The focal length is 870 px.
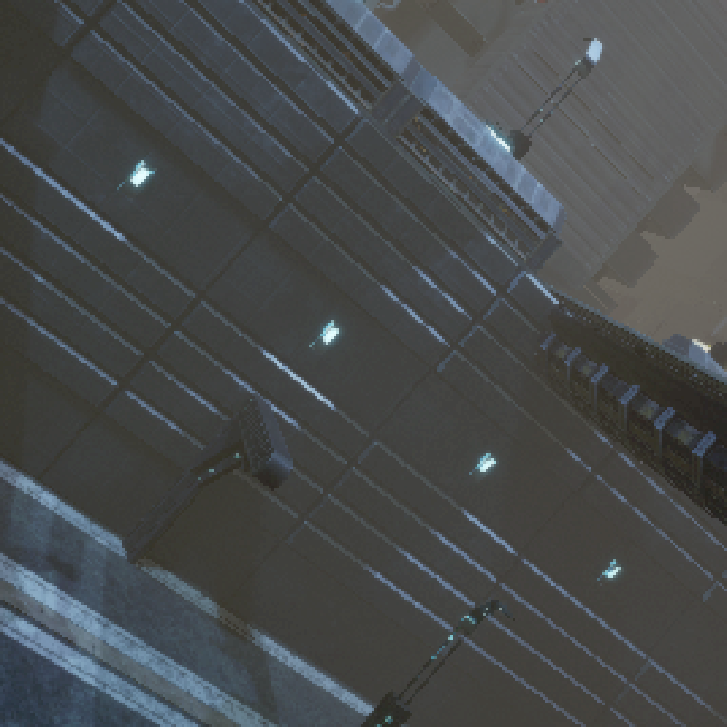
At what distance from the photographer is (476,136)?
2223cm

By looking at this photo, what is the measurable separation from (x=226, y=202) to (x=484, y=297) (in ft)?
23.7

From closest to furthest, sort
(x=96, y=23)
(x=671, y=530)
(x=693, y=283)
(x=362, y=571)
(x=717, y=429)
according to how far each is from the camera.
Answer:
1. (x=717, y=429)
2. (x=96, y=23)
3. (x=362, y=571)
4. (x=671, y=530)
5. (x=693, y=283)

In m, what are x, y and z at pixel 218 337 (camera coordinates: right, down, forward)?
(-3.56, -0.80, 21.55)

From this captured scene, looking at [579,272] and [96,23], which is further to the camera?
[579,272]

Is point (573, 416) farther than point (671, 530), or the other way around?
point (671, 530)

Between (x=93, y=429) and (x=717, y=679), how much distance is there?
837 inches

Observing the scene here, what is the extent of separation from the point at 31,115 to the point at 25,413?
7.09 meters

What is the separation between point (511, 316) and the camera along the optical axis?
23.3 meters

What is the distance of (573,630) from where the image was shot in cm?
2720

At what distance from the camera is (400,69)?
828 inches

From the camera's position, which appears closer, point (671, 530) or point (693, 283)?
point (671, 530)

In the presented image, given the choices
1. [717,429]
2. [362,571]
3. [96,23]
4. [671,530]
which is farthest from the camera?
[671,530]

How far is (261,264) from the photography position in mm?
21429

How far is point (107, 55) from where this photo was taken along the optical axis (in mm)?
18740

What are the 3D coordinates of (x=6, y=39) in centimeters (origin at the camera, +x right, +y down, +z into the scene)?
(-786, -723, 1833)

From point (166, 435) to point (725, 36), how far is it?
2779 cm

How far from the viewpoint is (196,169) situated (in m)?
20.3

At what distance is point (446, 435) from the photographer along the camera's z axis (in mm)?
24269

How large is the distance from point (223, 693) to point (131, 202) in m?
11.3

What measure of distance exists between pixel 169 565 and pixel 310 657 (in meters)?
4.95

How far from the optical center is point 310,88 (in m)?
20.1

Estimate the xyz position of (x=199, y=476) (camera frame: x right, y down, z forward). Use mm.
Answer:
(-4025, 2562, 22088)
